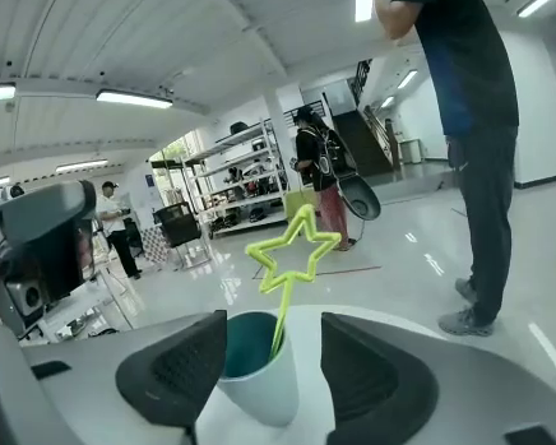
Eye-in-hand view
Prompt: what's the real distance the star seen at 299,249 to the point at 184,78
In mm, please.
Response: 3182 mm

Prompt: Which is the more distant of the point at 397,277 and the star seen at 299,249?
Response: The star seen at 299,249 is farther.

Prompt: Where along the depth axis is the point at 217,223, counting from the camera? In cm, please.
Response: I'd say 410.8 cm.

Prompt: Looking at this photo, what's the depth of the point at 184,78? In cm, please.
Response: Depth: 243.2 cm.

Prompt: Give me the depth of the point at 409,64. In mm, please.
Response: Looks like 3226 mm.

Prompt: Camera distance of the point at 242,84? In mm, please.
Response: It's about 3260 mm away.

